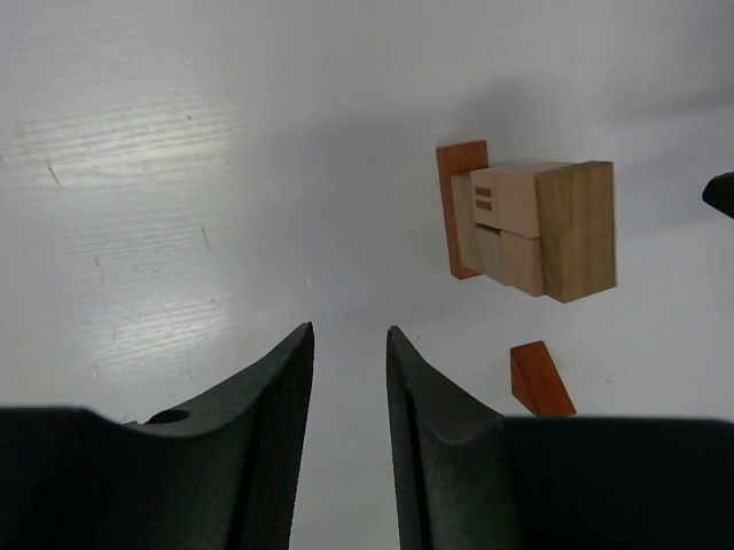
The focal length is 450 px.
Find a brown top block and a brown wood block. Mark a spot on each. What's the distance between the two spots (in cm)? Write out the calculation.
Brown top block: at (577, 191), depth: about 19.0 cm
Brown wood block: at (539, 389), depth: about 33.6 cm
Offset in the image plane: about 12.7 cm
Depth offset = 33.6 - 19.0 = 14.6 cm
Total distance = sqrt(offset in the image plane^2 + depth offset^2) = sqrt(12.7^2 + 14.6^2) = 19.4 cm
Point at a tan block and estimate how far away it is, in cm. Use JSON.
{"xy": [521, 251], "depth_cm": 21.8}
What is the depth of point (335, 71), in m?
0.266
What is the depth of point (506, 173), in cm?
21.6
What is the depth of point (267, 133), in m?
0.267
